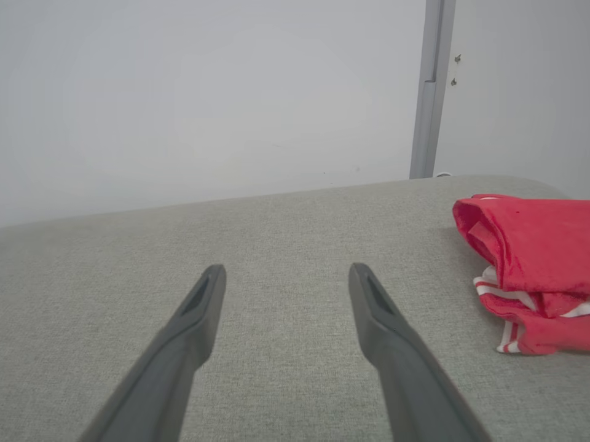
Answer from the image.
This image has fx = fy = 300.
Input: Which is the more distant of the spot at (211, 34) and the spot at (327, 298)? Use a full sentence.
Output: Comparing how far the spot at (211, 34) and the spot at (327, 298) are from the camera, the farther is the spot at (211, 34).
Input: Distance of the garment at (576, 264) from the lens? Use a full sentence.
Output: The garment at (576, 264) lies at roughly 208 mm from the camera.
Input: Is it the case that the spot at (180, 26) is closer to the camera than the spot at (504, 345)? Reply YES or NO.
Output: NO.
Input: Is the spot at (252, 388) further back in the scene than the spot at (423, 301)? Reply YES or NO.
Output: NO.
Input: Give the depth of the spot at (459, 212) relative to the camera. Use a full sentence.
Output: The range from the camera to the spot at (459, 212) is 278 mm.
